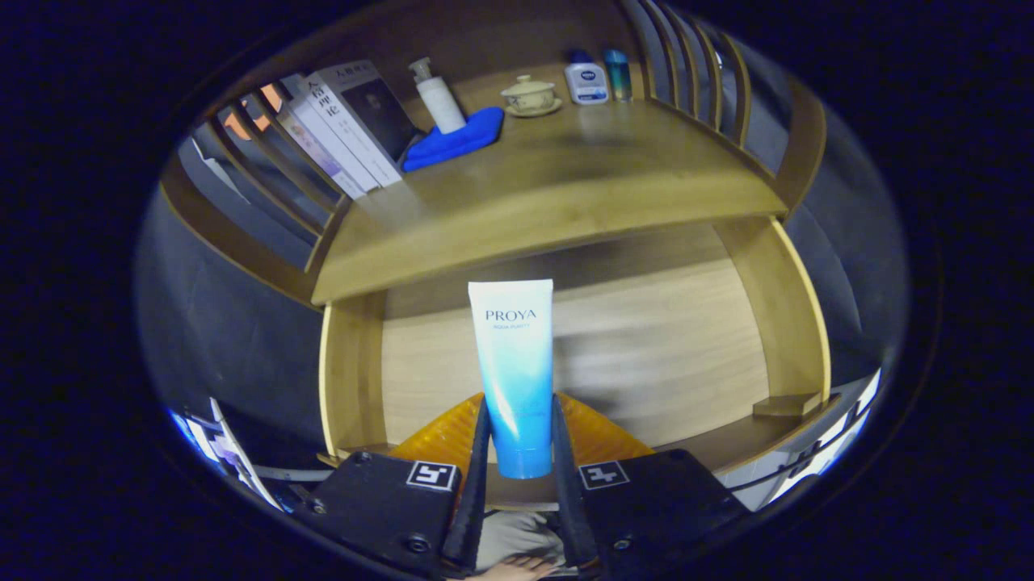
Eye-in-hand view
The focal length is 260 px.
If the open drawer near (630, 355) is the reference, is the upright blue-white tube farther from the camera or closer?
closer
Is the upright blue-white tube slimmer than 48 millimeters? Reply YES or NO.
YES
